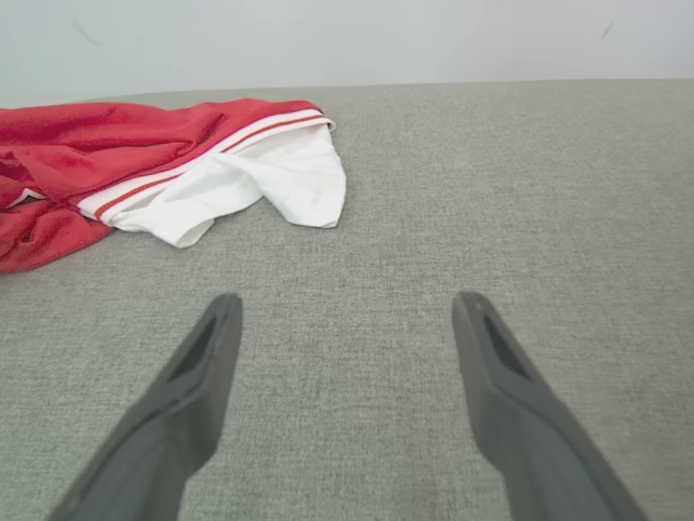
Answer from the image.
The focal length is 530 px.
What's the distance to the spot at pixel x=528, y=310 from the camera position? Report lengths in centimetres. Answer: 21.3 centimetres
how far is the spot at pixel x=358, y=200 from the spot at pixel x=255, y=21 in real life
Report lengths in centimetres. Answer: 40.3 centimetres
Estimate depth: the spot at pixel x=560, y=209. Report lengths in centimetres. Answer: 26.2 centimetres
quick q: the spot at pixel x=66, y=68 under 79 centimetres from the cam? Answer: Yep
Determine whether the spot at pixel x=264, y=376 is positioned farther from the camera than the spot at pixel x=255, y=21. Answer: Nope
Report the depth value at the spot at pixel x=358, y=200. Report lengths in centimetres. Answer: 27.5 centimetres
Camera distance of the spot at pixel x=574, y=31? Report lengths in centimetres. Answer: 58.1 centimetres
